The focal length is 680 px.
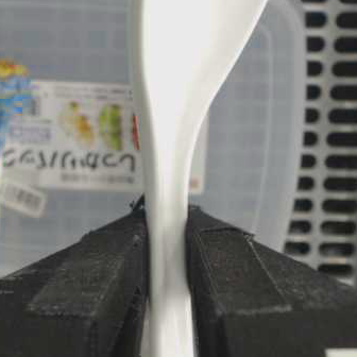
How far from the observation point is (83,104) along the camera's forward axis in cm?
33.5

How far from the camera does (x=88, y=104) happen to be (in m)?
0.34

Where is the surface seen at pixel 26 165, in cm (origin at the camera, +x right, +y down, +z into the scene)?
(-7.6, -0.7, 33.9)

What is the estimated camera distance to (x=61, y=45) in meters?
0.33

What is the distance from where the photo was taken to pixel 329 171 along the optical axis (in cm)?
41.4

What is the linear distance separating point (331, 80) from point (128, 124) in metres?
0.14

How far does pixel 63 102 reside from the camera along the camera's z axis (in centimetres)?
33.4

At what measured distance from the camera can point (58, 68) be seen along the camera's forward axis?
1.094ft

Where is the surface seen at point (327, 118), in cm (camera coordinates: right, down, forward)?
(9.0, -3.6, 40.8)

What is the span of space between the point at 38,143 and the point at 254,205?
0.11 meters

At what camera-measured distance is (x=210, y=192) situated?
1.122 feet

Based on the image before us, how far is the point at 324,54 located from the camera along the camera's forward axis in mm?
397
